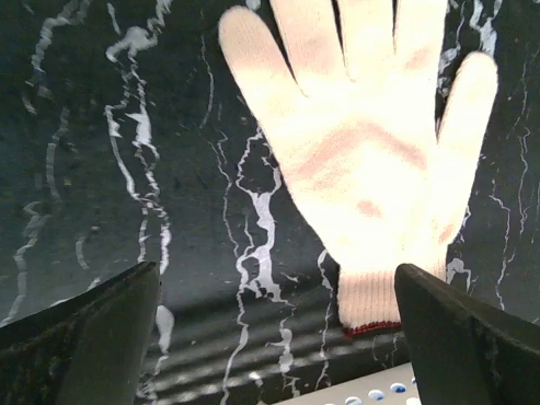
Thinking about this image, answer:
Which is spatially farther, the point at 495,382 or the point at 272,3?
the point at 272,3

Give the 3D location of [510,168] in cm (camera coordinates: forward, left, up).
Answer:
(27.1, -15.5, 2.2)

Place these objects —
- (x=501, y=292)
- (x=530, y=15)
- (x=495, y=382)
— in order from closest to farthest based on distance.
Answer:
(x=495, y=382), (x=530, y=15), (x=501, y=292)

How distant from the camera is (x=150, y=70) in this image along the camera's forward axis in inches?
7.81

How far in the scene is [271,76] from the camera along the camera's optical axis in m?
0.211

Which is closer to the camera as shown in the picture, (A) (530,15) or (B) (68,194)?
(B) (68,194)

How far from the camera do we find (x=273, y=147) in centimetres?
21.9

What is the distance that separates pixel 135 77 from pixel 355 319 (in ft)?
0.572

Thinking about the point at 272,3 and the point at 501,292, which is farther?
the point at 501,292

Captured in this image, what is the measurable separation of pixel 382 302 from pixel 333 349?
0.138 ft

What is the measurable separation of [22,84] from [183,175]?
3.06 inches

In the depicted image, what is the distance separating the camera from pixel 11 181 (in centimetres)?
19.0

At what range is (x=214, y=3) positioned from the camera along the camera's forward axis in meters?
0.201

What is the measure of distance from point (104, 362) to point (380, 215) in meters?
0.167

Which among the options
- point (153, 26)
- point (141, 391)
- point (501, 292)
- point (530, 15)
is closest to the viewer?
point (153, 26)

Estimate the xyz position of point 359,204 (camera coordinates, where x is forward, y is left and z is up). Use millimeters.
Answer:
(226, -47, -1)

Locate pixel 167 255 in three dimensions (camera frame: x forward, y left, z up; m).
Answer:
(0.216, 0.052, -0.027)

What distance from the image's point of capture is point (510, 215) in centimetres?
27.9

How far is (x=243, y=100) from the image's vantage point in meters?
0.213

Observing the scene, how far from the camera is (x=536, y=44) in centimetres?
26.0

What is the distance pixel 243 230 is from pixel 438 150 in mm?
121

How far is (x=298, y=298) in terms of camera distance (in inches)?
9.57

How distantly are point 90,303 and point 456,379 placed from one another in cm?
8.7
